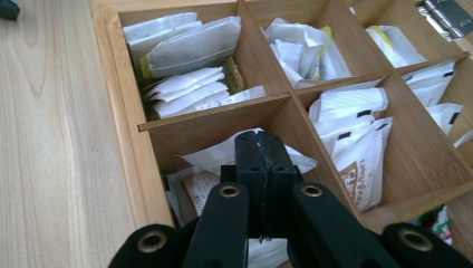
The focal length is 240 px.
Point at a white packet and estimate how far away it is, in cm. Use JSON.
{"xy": [176, 57], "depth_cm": 13.8}
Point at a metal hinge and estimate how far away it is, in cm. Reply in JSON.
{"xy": [444, 13], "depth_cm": 17.6}
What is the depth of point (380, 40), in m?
0.190
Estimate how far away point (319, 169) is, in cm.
11.0
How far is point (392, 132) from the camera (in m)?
0.146
